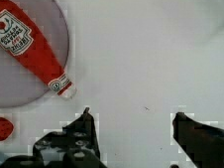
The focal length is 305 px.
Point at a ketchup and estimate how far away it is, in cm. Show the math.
Pixel: (25, 48)
Endpoints: (19, 61), (44, 36)
Apparent size = √((44 − 19)² + (61 − 36)²) = 35 px
Real size ≈ 6.1 cm
Depth = focal length × real size / apparent size = 305 × 6.1 / 35 = 53.2 cm
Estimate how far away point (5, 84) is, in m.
0.567
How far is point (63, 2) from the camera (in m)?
0.571
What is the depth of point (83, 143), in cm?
12.3
